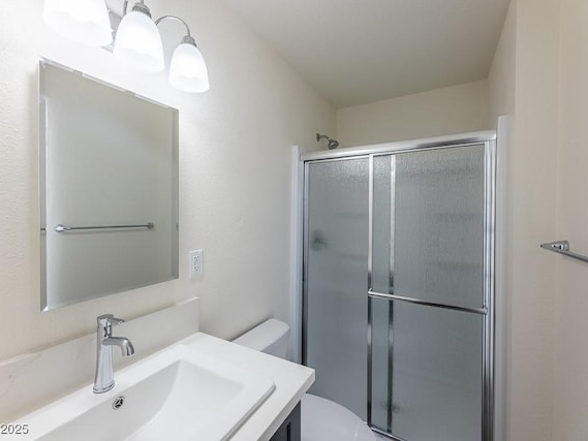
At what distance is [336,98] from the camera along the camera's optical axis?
233 centimetres

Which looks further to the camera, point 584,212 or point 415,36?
point 415,36

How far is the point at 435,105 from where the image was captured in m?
2.16

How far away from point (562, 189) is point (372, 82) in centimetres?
144

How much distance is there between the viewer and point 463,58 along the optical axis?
5.53 feet

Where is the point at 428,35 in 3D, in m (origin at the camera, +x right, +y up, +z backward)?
(0.74, 1.02, -1.47)

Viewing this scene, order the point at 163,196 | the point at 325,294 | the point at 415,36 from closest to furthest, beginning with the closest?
1. the point at 163,196
2. the point at 415,36
3. the point at 325,294

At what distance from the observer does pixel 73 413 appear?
0.67m

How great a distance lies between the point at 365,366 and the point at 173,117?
1.80 metres

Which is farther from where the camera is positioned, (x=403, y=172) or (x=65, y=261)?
(x=403, y=172)

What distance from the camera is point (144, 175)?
98 centimetres

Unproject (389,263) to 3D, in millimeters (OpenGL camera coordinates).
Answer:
(587, -268, -1647)

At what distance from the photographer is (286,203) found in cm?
182

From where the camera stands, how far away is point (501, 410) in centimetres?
130

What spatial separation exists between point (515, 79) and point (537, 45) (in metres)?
0.13

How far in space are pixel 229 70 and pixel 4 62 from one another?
2.72 feet

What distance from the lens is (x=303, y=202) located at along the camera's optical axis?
1902 mm

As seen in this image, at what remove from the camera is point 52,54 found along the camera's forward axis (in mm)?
748

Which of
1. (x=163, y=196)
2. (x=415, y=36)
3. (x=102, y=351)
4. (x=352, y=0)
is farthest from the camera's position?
(x=415, y=36)

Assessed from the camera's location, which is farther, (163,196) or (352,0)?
(352,0)

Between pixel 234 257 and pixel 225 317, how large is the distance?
29 cm

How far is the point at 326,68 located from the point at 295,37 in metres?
0.38

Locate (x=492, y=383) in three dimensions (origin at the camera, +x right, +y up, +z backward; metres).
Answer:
(1.02, -0.84, -1.36)
